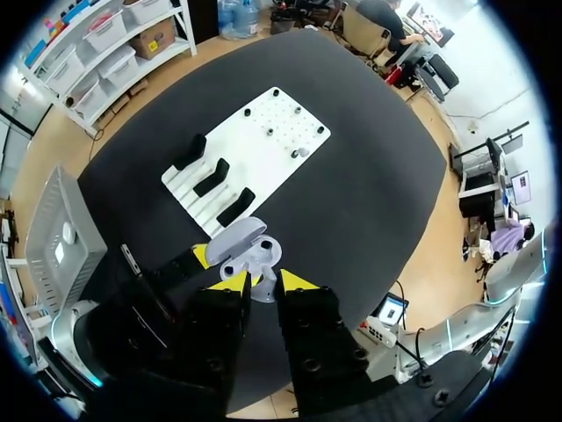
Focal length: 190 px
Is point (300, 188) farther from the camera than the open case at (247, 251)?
yes
